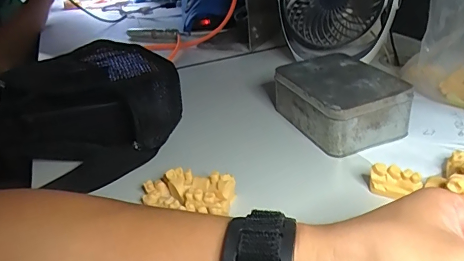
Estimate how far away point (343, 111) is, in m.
0.39
